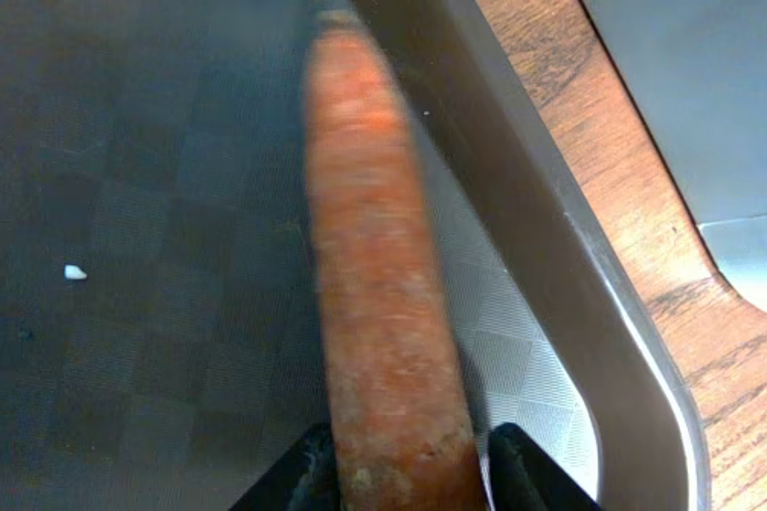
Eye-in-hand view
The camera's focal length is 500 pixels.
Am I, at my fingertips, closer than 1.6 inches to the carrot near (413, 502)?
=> Yes
